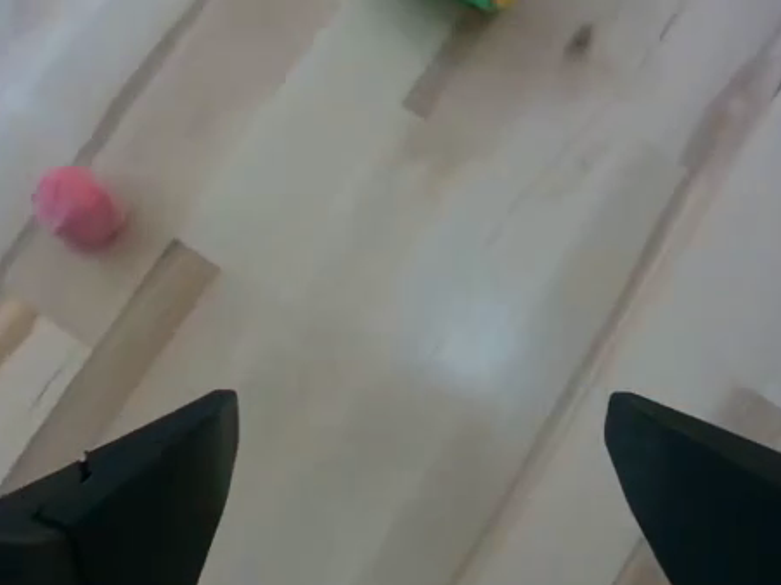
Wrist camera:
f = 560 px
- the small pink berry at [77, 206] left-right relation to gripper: left
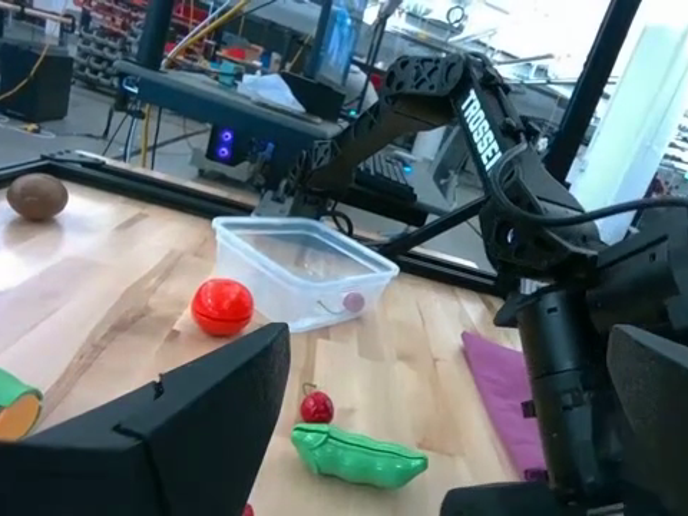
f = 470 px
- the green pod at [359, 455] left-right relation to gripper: left
